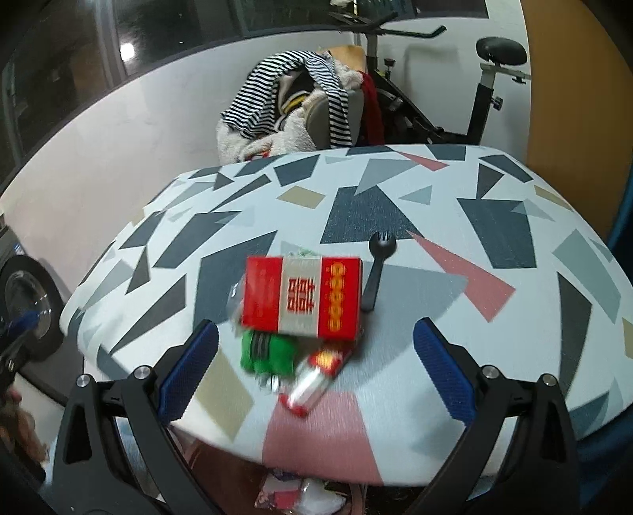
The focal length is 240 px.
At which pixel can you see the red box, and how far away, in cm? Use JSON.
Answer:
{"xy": [303, 303], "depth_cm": 16.7}

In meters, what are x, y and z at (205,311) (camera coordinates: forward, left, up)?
(0.235, 0.118, -0.062)

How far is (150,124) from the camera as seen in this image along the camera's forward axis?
2.655 ft

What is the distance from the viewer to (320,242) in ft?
0.93

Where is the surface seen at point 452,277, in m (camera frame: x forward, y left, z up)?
(0.204, -0.128, -0.022)

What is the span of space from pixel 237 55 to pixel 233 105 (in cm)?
35.9

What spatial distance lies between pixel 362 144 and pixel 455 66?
0.67 m

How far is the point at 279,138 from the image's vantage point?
76.0cm

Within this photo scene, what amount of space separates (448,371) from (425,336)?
0.03m

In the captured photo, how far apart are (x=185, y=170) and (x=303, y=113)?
0.72 m

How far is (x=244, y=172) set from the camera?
0.54m

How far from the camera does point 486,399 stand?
0.05 meters

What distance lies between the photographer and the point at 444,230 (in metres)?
0.25

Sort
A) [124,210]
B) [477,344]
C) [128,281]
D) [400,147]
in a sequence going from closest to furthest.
[477,344], [128,281], [400,147], [124,210]

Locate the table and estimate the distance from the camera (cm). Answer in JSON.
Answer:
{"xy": [495, 246], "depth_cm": 21.8}

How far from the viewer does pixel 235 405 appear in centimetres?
15.5

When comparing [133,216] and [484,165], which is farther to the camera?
[133,216]

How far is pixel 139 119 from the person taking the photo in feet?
2.49

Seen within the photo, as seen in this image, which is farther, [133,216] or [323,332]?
[133,216]
